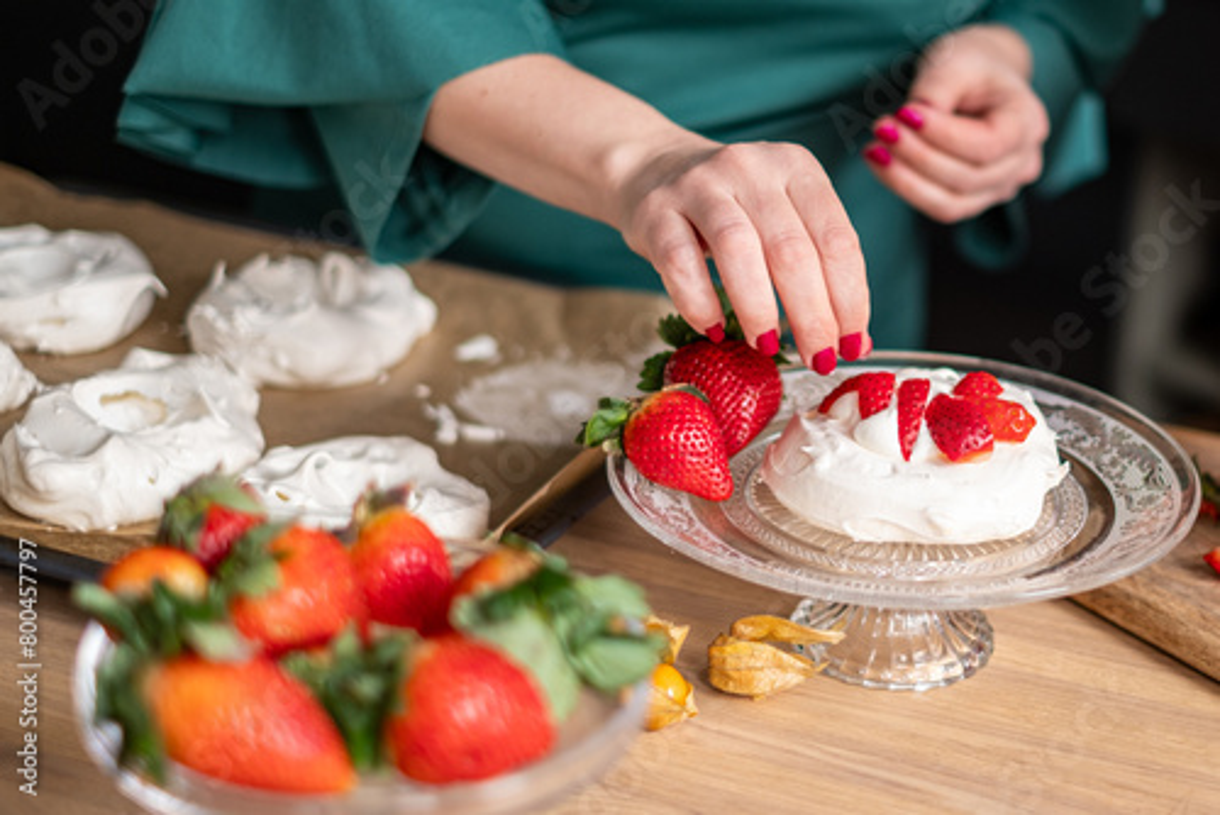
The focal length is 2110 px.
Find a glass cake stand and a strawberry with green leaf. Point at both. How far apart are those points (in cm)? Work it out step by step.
Glass cake stand: at (940, 581), depth ≈ 70.9 cm
Strawberry with green leaf: at (564, 628), depth ≈ 57.3 cm
Difference across the image ≈ 12.4 cm
Depth difference = 70.9 - 57.3 = 13.6 cm
Total distance = sqrt(difference across the image^2 + depth difference^2) = sqrt(12.4^2 + 13.6^2) = 18.4 cm
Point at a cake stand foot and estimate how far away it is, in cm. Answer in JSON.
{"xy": [899, 645], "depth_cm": 76.2}
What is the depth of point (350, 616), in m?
0.59
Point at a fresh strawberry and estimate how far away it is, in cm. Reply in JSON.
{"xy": [247, 725], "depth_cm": 54.5}
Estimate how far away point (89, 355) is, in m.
0.98
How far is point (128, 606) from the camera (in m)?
0.56
